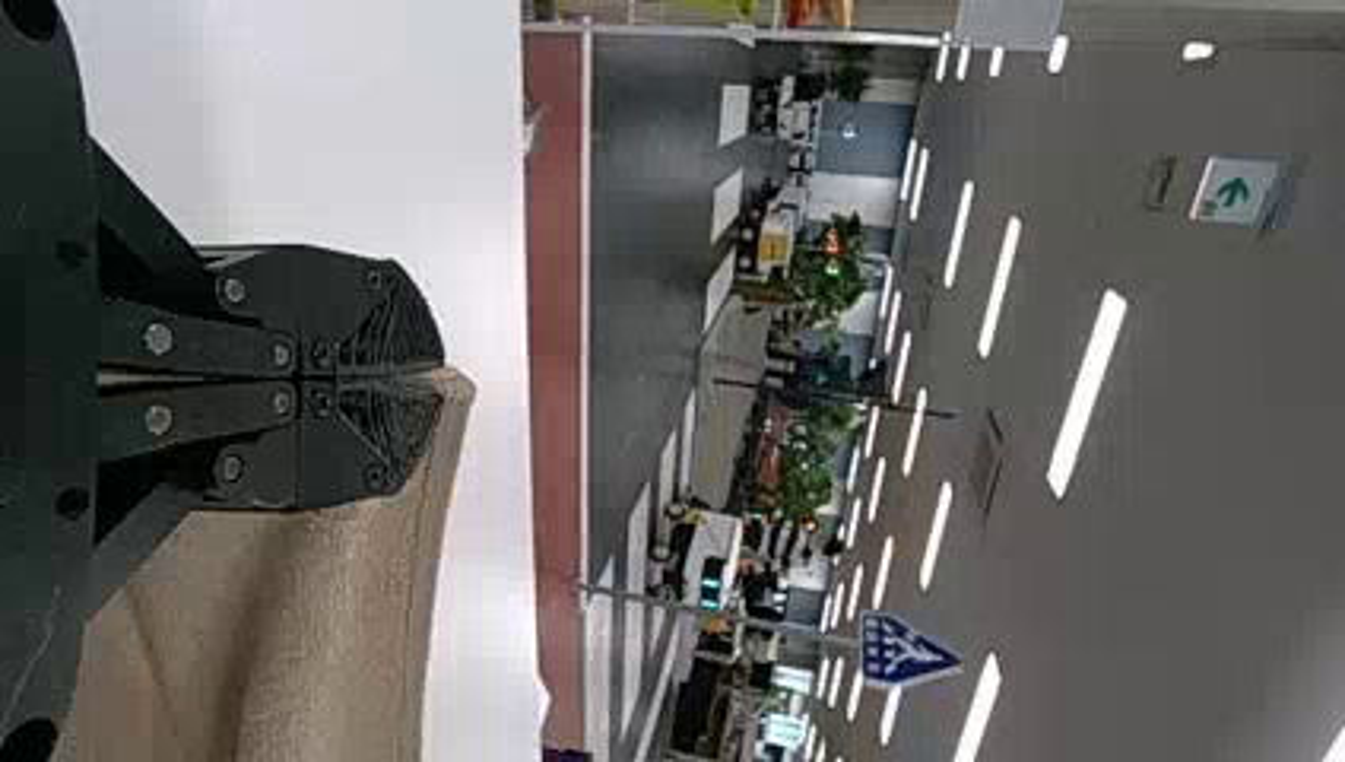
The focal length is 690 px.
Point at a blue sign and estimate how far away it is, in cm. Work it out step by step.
Pixel: (908, 658)
Opposite edges: (861, 650), (946, 650)
Size in the image = 946 - 861 = 85 px
Physical size: about 43.3 cm
Distance = focal length * physical size / size in the image = 690 * 43.3 / 85 = 351.5 cm
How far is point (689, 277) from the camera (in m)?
5.737
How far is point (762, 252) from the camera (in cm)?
865.8
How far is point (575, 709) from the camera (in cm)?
411.8
